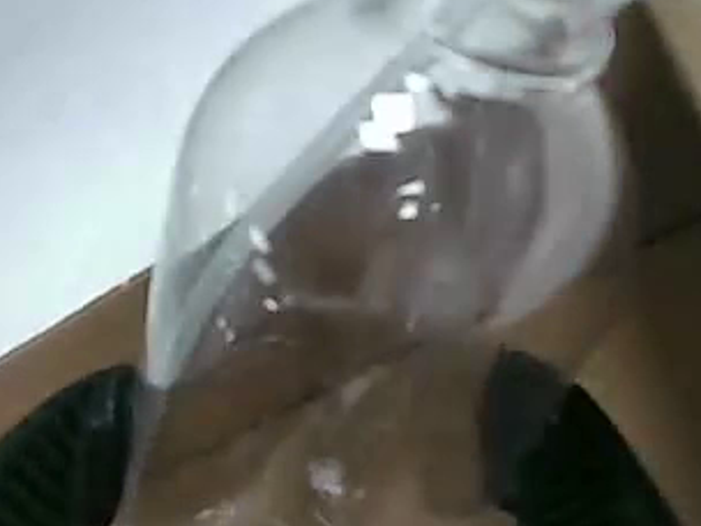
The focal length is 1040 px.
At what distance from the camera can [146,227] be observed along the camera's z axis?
0.735ft

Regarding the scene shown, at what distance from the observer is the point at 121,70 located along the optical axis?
0.807 feet

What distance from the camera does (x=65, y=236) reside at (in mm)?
239

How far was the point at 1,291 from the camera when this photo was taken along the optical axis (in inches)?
9.67

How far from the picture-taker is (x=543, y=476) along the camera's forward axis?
11.6cm

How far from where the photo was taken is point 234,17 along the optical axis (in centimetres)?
22.9

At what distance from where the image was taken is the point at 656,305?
6.08 inches

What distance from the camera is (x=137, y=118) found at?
0.778 ft

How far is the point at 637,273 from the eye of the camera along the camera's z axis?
0.16 metres
